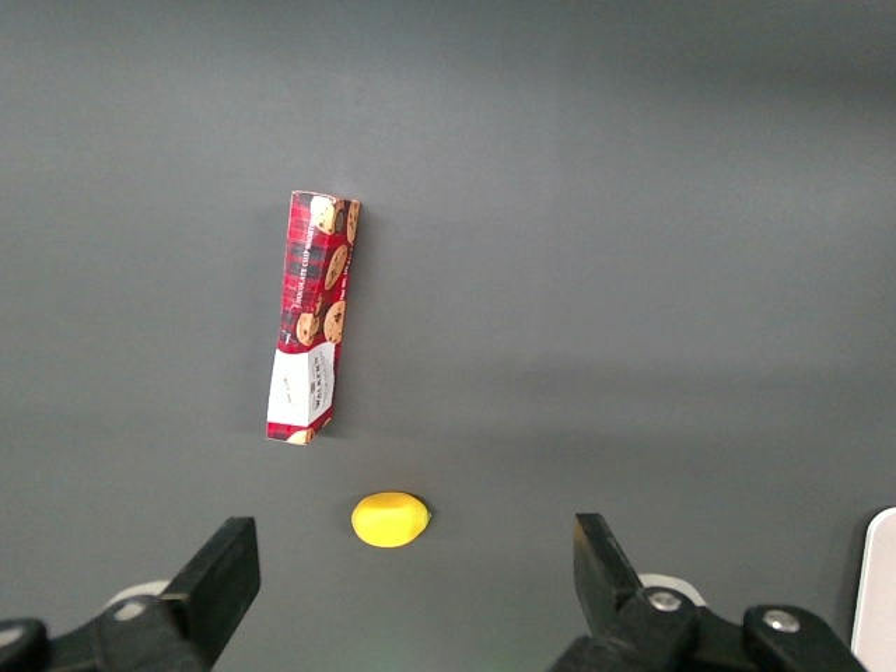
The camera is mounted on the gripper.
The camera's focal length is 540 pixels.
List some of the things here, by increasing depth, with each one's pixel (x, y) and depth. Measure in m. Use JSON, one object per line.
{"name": "red cookie box", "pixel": [321, 228], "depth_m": 0.463}
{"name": "yellow lemon", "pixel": [391, 518], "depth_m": 0.564}

